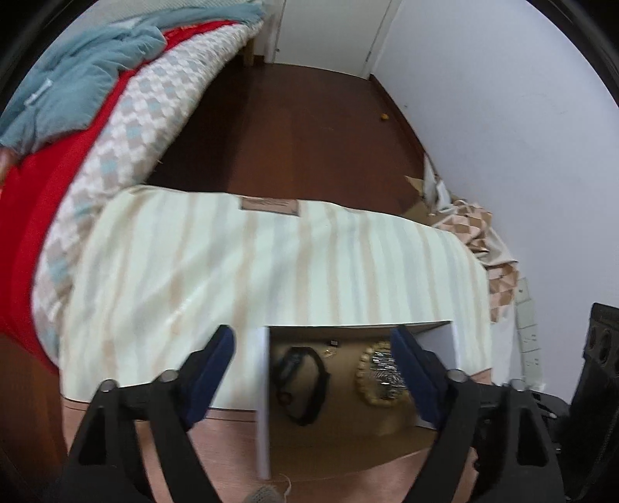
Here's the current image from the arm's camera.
Query: Report the point-to-point distance between the surface at (x=110, y=281) and the surface at (x=153, y=142). I need it in millimetres.
Result: Roughly 270 mm
Query: Do you think the surface at (x=110, y=281) or the surface at (x=118, y=361) is closer to the camera?
Result: The surface at (x=118, y=361)
Query: The surface at (x=118, y=361) is how far from the surface at (x=198, y=213) (millimetres)?
Result: Roughly 194 mm
Query: How far does the surface at (x=153, y=170) lie from the point of view of this shot (millimetres)?
Result: Roughly 346 mm
Query: Estimate the depth separation of the surface at (x=347, y=99) relative to the surface at (x=133, y=203). I need it in millimetres.
Result: Roughly 1113 mm
Query: camera to the surface at (x=153, y=142) distance pls
I need it in millimetres.
Result: Roughly 315 mm
Query: Find the depth of the surface at (x=198, y=213). I need it in millimetres.
Result: Roughly 258 mm
Query: need distance the surface at (x=153, y=170) to the surface at (x=347, y=99)
I need it in millimetres.
Result: Roughly 1489 mm
